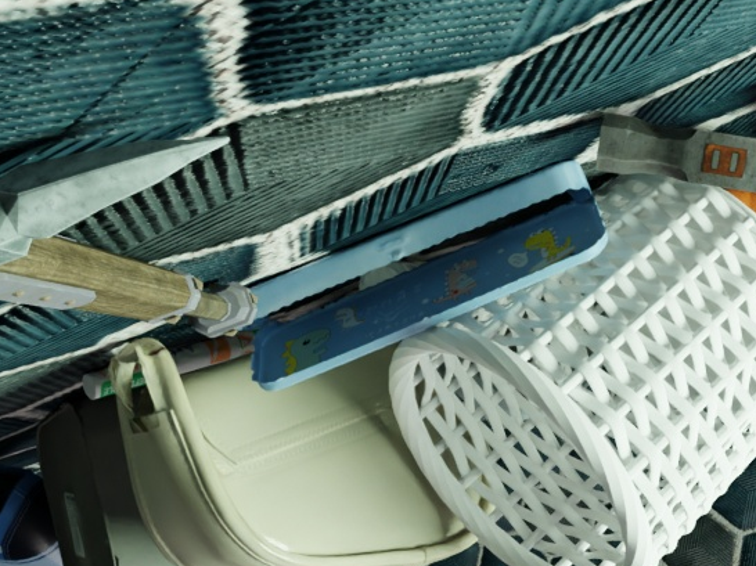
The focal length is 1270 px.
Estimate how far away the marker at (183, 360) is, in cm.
79.9
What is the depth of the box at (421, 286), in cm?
68.5
